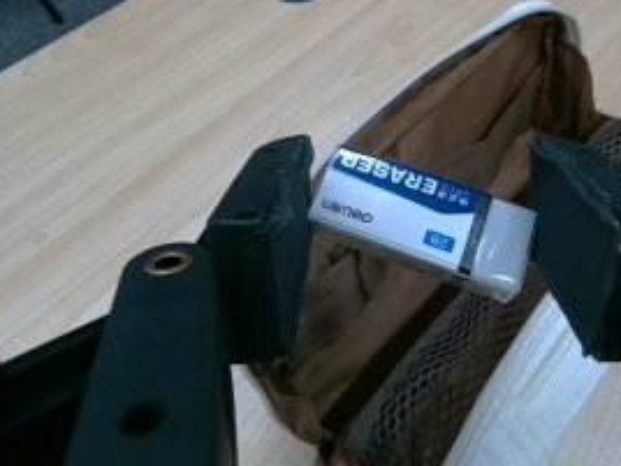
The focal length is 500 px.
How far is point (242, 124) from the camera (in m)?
0.311
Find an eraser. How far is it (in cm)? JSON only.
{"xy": [402, 214], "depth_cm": 9.0}
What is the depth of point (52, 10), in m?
1.249
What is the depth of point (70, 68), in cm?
33.5
